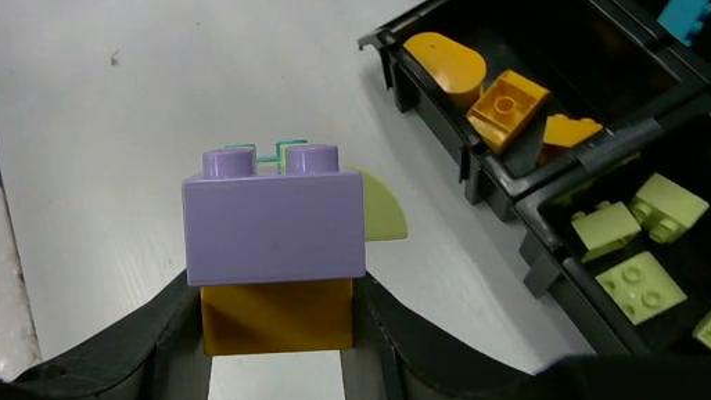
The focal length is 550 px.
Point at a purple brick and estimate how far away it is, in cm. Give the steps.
Position in the image: (268, 226)
Edges: (185, 218), (362, 210)
Size in the image = √((362 - 185)² + (218 - 210)²) = 177 px
True size ≈ 3.2 cm
Depth = focal length × true size / size in the image = 550 × 3.2 / 177 = 9.9 cm
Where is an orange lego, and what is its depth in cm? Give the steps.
Position in the image: (513, 100)
Edges: (486, 90), (525, 125)
Size in the image = √((525 - 486)² + (125 - 90)²) = 52 px
True size ≈ 3.6 cm
Depth = focal length × true size / size in the image = 550 × 3.6 / 52 = 38.1 cm
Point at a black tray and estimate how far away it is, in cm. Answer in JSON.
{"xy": [679, 146], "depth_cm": 29.8}
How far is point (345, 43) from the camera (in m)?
0.451
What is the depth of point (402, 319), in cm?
9.9
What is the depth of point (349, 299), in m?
0.117
